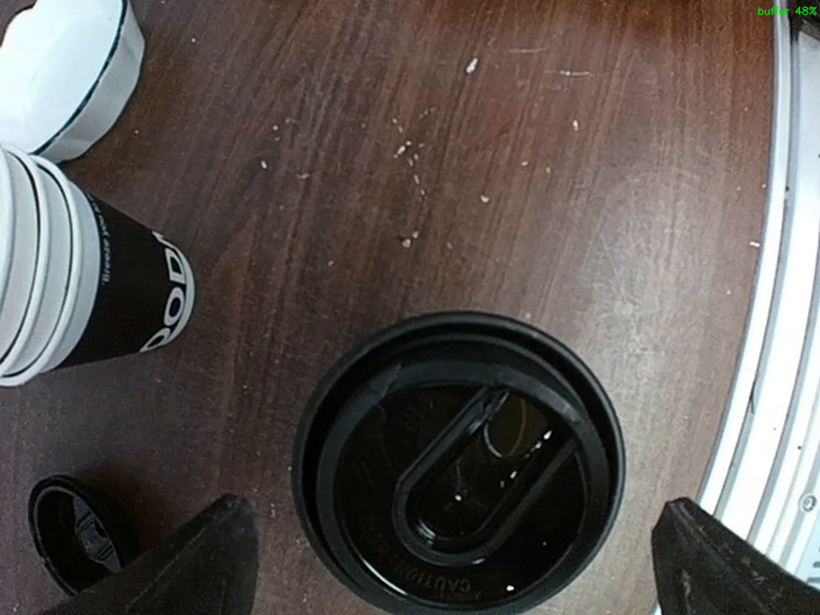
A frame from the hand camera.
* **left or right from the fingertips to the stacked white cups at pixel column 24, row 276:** Left.
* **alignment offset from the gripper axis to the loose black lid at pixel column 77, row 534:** Left 24 cm, down 15 cm.
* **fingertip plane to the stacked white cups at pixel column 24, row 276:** 4 cm.
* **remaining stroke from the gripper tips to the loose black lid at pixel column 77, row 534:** 7 cm.
